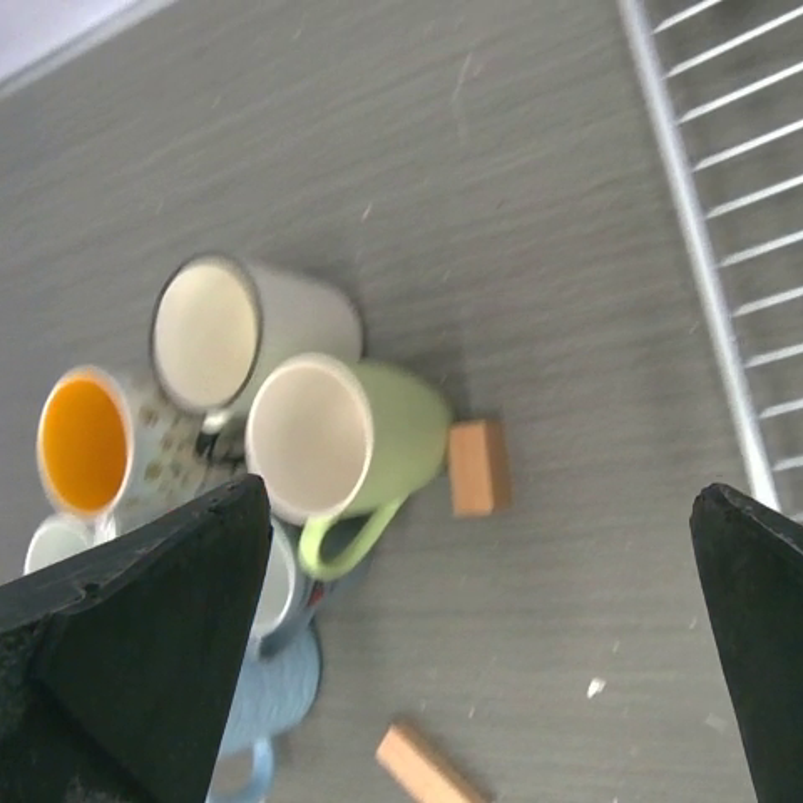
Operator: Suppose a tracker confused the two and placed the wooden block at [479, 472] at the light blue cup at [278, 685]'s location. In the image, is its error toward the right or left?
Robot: Left
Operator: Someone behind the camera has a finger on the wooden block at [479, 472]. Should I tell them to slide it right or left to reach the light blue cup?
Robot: Left
